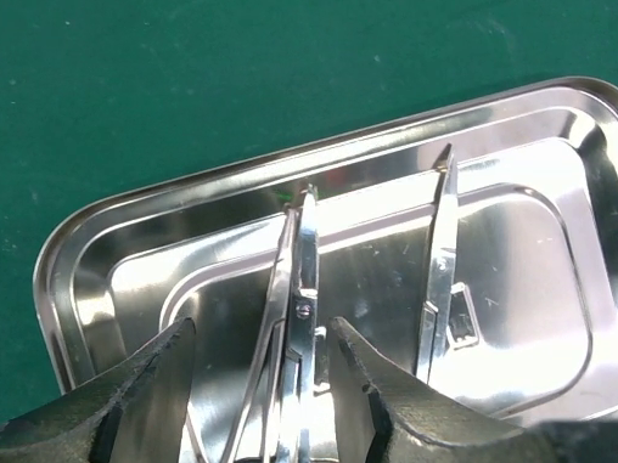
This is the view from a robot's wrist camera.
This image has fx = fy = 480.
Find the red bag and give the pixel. Not visible.
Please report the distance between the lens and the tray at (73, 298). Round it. 7 in.
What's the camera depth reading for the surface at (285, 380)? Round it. 7 in.
